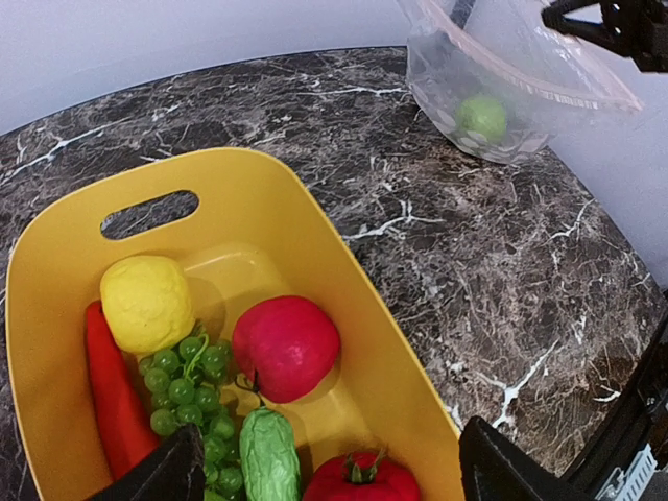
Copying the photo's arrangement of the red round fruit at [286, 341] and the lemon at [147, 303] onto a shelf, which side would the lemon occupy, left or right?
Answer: left
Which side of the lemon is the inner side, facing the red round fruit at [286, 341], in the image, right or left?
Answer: right
